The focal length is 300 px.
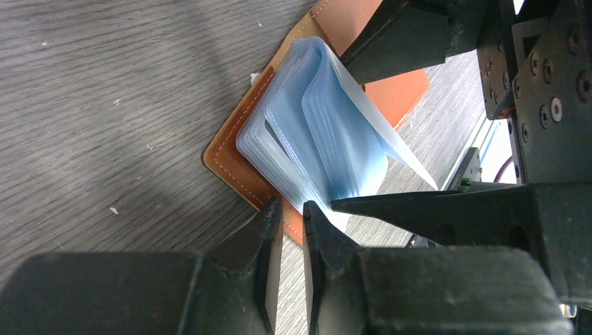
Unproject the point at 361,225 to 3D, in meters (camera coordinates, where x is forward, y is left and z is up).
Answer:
(0.221, -0.048, -0.041)

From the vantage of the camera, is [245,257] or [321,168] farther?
[321,168]

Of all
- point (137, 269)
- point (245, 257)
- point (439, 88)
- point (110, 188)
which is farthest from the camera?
point (439, 88)

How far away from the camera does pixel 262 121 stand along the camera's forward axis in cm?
13.3

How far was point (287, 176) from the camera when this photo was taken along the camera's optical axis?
0.466ft

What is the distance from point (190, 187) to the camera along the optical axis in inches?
4.79

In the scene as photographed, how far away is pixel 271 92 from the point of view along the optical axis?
0.455ft

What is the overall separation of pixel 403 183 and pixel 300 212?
14.6cm

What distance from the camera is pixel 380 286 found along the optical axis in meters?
0.032

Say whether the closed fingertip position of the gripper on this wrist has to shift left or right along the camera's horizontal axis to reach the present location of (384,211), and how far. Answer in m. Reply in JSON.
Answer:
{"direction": "right", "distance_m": 0.039}

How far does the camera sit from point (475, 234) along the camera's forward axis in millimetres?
85

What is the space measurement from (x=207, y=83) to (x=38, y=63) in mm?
55

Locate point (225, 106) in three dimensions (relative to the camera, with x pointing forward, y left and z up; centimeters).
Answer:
(13.2, 3.1, 2.8)

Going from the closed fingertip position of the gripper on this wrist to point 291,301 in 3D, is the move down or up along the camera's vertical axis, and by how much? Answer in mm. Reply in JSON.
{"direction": "down", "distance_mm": 56}

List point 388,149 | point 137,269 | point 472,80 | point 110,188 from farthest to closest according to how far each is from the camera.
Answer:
point 472,80 > point 388,149 > point 110,188 > point 137,269

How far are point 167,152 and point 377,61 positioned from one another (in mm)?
109

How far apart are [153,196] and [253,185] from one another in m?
0.046

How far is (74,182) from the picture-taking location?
0.305 feet

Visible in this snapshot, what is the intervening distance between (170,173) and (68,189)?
0.106 feet

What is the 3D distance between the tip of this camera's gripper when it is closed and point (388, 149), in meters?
0.065

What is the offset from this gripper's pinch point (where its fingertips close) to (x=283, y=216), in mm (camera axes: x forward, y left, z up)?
(5, 4, -6)

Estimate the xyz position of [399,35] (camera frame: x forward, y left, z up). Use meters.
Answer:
(0.134, -0.046, 0.059)

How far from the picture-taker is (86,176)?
0.095 m

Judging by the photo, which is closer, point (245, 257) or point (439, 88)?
point (245, 257)

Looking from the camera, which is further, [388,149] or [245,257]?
[388,149]

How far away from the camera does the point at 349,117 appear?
0.145 metres

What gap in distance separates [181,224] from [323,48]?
9.8 cm
